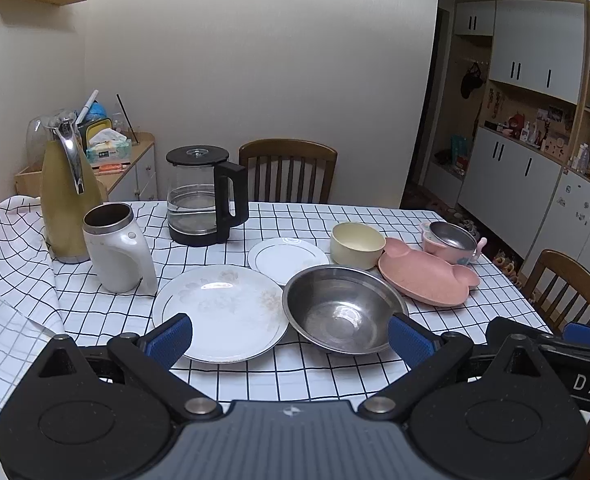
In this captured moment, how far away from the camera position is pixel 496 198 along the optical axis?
2146 millimetres

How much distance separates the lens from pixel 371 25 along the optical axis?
111.2cm

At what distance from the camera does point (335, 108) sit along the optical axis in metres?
1.307

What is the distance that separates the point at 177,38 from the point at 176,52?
62 mm

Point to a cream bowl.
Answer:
(356, 244)

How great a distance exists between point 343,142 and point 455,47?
94.40 inches

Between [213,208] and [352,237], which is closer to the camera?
[213,208]

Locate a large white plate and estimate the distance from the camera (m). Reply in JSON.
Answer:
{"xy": [221, 311], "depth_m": 0.450}

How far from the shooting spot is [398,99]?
132.2cm

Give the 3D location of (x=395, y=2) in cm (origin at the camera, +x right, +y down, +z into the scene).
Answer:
(47.5, -111.4, 104.8)

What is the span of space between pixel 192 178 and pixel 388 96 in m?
1.157

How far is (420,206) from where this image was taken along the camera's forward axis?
2.880m

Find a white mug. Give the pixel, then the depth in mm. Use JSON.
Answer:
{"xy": [117, 248], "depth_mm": 399}

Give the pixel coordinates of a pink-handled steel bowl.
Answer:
[452, 241]

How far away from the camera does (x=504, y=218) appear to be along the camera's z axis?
81.61 inches

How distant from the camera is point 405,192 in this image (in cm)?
312.8

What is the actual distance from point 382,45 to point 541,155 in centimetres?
151.5

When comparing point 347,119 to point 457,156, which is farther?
point 457,156

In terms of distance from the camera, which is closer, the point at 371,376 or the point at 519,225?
the point at 371,376

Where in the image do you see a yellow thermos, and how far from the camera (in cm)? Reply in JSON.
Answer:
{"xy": [68, 199], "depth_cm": 43.3}

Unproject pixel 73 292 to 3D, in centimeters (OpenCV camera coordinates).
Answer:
(-39.6, 9.4, 43.4)

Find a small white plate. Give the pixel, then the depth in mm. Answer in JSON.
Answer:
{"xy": [286, 258], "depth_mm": 607}

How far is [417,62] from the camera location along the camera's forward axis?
48.20 inches
